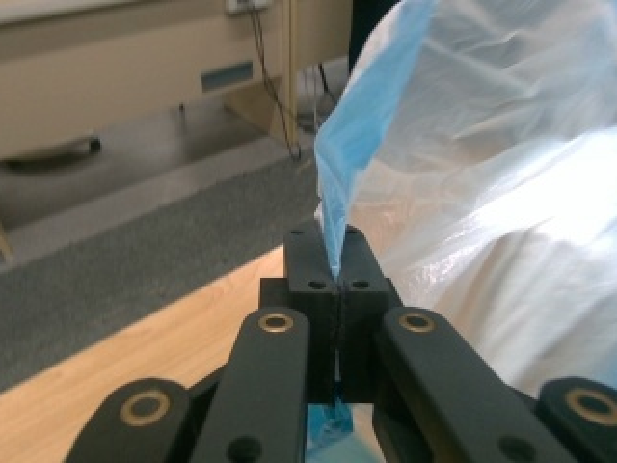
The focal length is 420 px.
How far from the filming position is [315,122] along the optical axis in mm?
1994

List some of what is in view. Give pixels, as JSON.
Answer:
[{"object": "bag", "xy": [349, 164]}]

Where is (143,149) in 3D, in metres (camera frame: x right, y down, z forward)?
(-0.724, -0.360, 1.784)

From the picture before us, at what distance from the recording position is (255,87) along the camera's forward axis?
1856mm

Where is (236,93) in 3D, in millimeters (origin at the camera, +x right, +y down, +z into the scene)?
(-356, -674, 2021)

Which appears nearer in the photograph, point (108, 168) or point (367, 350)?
point (367, 350)

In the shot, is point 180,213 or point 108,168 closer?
point 180,213

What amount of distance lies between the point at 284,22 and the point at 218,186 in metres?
0.636

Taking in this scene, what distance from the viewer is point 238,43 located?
1426 millimetres

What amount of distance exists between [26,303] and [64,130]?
529 millimetres

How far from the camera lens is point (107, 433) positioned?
5.0 centimetres

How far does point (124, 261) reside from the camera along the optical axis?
1.277 m

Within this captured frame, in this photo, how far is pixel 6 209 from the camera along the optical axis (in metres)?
1.458

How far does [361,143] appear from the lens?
0.395ft

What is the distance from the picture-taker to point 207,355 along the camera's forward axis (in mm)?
381

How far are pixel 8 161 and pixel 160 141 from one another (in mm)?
642

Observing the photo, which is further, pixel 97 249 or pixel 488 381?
pixel 97 249

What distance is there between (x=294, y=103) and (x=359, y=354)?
1.721 m
